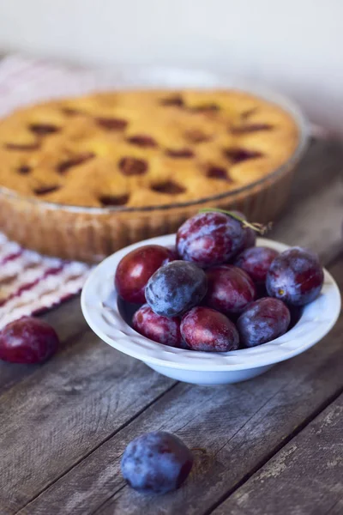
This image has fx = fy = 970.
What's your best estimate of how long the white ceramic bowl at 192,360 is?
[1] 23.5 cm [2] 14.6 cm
[2]
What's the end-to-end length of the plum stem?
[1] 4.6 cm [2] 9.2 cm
[1]
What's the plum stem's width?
0.3 cm
